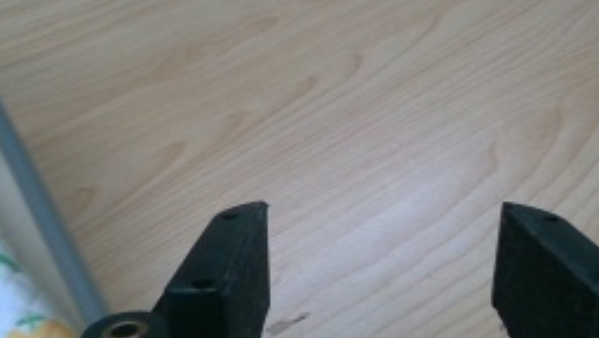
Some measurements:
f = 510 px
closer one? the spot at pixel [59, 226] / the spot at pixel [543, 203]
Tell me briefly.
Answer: The spot at pixel [59, 226], I think.
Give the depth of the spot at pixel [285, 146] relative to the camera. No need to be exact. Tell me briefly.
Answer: About 27 centimetres from the camera.
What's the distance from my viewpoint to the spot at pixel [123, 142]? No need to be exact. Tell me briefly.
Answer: Roughly 27 centimetres from the viewpoint.
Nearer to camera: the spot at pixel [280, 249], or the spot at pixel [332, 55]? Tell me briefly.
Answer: Closer: the spot at pixel [280, 249]
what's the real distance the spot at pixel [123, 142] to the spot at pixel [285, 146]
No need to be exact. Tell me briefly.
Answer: Just about 8 centimetres.
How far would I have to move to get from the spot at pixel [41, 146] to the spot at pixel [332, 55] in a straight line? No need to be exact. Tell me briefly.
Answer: Best guess: 17 centimetres.
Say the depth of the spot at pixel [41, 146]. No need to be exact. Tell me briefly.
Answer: 27 centimetres or so.
